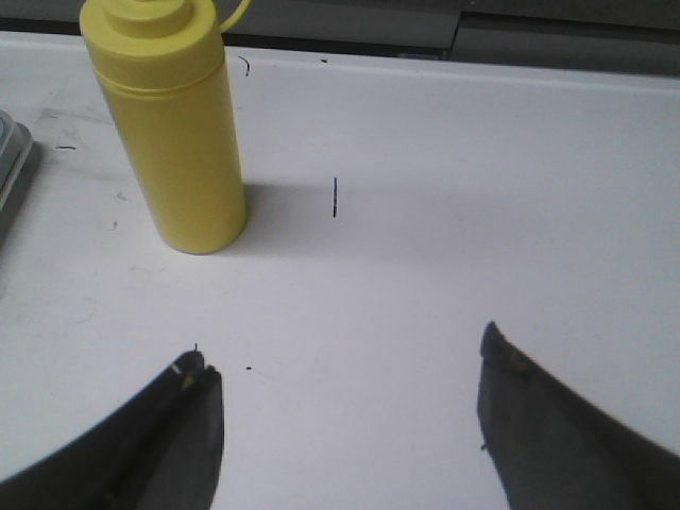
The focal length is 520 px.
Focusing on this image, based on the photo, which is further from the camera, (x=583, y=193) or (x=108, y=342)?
(x=583, y=193)

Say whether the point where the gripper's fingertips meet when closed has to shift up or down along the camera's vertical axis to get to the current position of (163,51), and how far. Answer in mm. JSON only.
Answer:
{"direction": "up", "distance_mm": 114}

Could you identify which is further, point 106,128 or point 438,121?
point 438,121

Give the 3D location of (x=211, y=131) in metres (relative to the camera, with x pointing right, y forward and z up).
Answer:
(-0.066, 0.275, 0.058)

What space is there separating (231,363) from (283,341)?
0.034m

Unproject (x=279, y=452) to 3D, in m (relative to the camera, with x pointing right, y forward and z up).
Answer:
(-0.032, 0.294, -0.117)

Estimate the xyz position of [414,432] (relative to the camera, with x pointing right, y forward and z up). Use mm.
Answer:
(45, 304, -110)

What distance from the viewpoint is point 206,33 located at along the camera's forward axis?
0.236m

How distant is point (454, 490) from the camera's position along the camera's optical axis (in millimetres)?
289

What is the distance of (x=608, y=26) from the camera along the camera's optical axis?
1.523ft

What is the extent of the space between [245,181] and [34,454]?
0.218 meters

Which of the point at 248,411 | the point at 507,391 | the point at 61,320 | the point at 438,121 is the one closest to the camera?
the point at 507,391

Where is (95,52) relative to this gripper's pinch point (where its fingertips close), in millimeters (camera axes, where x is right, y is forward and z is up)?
(-109, 114, 115)

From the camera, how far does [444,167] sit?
421mm

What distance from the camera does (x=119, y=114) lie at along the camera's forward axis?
10.11 inches

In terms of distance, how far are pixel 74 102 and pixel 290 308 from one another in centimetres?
25.5

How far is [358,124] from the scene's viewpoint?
17.34 inches

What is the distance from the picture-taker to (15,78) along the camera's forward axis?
1.436 ft

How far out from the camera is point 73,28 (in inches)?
18.80

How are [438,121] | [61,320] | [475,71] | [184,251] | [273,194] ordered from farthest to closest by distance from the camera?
[475,71] → [438,121] → [273,194] → [184,251] → [61,320]

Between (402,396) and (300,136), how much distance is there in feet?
0.730

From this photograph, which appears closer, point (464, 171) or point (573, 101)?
point (464, 171)

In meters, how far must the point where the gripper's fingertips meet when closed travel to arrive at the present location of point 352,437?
0.201

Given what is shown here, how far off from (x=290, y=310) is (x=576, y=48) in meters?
0.365

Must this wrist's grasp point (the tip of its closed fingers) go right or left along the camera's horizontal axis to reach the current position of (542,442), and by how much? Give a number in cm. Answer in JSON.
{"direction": "right", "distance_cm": 2.9}

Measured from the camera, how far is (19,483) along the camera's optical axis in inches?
2.62

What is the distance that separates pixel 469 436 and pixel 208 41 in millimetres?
253
